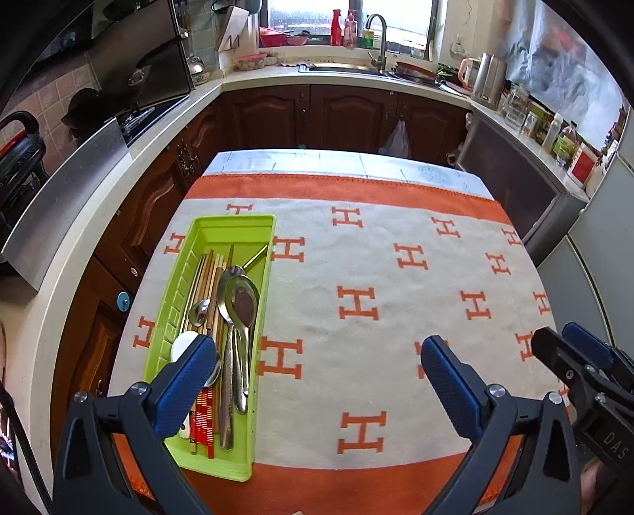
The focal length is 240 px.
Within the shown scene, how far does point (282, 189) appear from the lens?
0.41m

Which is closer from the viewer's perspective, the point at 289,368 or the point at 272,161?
the point at 289,368

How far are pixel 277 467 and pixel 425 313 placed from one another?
245 millimetres

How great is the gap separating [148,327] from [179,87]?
869 mm

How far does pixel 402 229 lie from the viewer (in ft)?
1.19

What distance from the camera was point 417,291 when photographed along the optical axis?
0.979 feet

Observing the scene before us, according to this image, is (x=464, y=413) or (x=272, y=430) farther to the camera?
(x=272, y=430)

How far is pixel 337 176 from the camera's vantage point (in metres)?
0.44

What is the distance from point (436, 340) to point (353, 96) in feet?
3.28

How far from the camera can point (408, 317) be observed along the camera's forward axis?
10.90 inches

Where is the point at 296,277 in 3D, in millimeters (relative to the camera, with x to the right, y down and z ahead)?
(-24, 12, 307)

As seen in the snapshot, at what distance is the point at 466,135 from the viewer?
2.789 feet

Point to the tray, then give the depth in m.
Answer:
[234, 224], 0.313 m

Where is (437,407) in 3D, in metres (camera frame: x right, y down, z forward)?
(0.133, 0.152, 0.211)

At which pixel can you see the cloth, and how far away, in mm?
[396, 257], 329 mm

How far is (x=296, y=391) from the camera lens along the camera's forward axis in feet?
0.74

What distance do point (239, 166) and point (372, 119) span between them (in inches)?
27.79

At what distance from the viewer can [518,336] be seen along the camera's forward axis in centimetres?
25.4

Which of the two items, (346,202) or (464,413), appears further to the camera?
(346,202)
